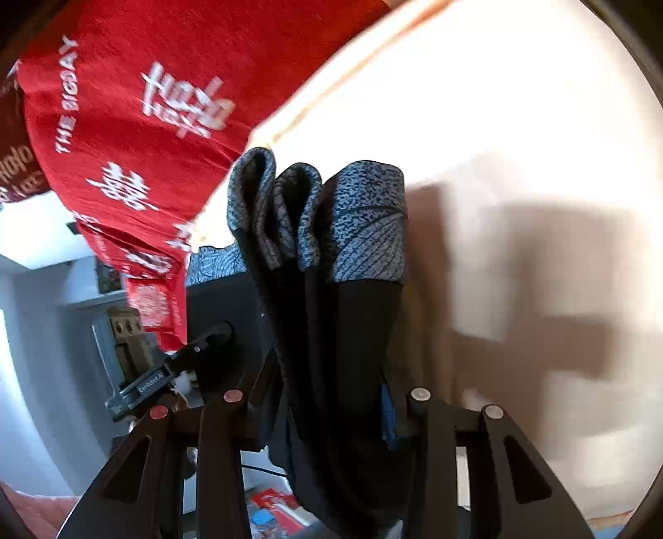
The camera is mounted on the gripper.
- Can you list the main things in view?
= Folded black and blue patterned fabric, black gripper jaws, red item with white writing, pale surface
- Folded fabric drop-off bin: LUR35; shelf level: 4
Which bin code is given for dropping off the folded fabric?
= LUR35
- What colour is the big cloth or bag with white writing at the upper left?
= It is red with white lettering.
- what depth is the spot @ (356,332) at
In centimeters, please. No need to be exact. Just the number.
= 8
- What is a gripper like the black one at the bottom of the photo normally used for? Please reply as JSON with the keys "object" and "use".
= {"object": "gripper", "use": "grasping and holding items"}
